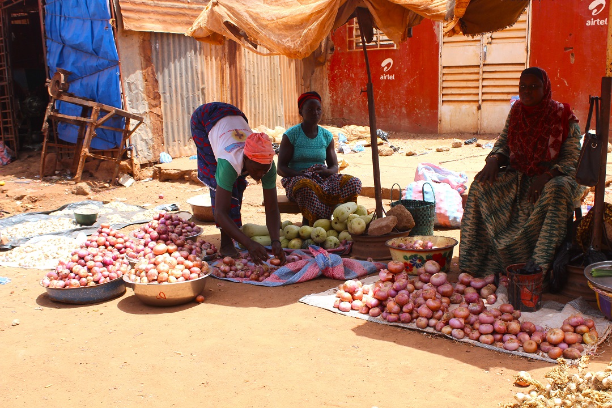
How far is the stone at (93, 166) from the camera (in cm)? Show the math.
Edge pixels: (98, 159), (91, 175)
Actual size ~ 29.2 cm
Size in the image = sqrt((98 - 91)**2 + (175 - 159)**2) = 17 px
Focal length ~ 520 px
Depth = focal length * actual size / size in the image = 520 * 29.2 / 17 = 893.2 cm
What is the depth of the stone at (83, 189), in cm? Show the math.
Edge pixels: (71, 191), (91, 191)
Actual size ~ 30.9 cm
Size in the image = 91 - 71 = 20 px
Depth = focal length * actual size / size in the image = 520 * 30.9 / 20 = 803.4 cm
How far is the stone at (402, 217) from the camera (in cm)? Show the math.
Edge pixels: (395, 206), (410, 229)
Actual size ~ 24.3 cm
Size in the image = sqrt((410 - 395)**2 + (229 - 206)**2) = 27 px
Depth = focal length * actual size / size in the image = 520 * 24.3 / 27 = 468.0 cm
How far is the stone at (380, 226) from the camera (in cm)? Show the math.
Edge pixels: (367, 229), (397, 222)
Actual size ~ 26.1 cm
Size in the image = sqrt((397 - 367)**2 + (229 - 222)**2) = 31 px
Depth = focal length * actual size / size in the image = 520 * 26.1 / 31 = 437.8 cm
